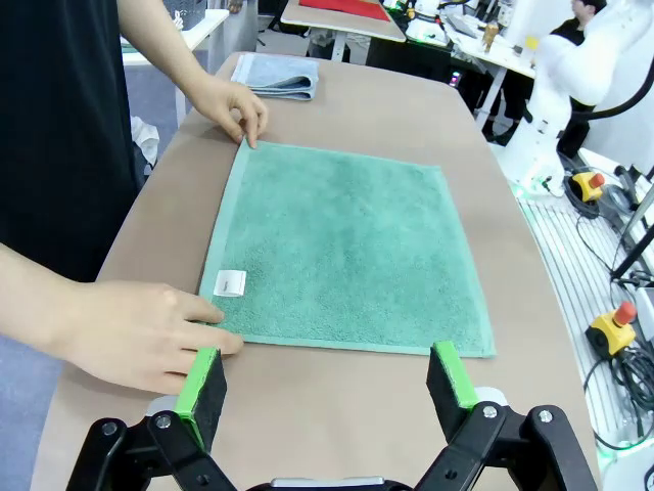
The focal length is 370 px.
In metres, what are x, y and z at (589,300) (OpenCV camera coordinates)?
(0.578, 0.103, 0.665)

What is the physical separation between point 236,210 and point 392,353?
26.4cm

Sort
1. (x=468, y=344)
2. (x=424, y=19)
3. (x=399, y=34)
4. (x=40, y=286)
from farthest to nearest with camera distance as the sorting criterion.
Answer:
(x=424, y=19) > (x=399, y=34) > (x=468, y=344) > (x=40, y=286)

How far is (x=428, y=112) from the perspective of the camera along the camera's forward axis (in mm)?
756

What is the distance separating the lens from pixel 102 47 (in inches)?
12.39

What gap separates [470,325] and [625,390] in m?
0.476

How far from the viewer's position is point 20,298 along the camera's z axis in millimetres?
203

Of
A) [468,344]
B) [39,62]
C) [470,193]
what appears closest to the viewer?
[39,62]

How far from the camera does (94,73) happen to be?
1.051ft

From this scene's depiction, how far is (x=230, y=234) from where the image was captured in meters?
0.442

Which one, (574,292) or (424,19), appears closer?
(574,292)

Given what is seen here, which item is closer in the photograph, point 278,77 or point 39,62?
point 39,62

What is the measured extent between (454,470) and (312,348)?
0.974ft

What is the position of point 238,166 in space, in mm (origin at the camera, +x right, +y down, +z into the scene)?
(-128, -129, 530)

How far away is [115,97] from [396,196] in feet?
1.357

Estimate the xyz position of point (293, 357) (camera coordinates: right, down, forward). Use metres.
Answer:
(-0.031, 0.103, 0.356)

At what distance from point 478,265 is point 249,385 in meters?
0.333

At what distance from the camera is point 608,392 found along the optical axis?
0.520m

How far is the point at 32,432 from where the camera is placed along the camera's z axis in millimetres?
895

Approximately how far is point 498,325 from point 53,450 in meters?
0.505

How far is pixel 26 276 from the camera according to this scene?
210 millimetres

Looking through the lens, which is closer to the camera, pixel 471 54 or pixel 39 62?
pixel 39 62

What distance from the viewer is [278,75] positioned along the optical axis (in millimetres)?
722
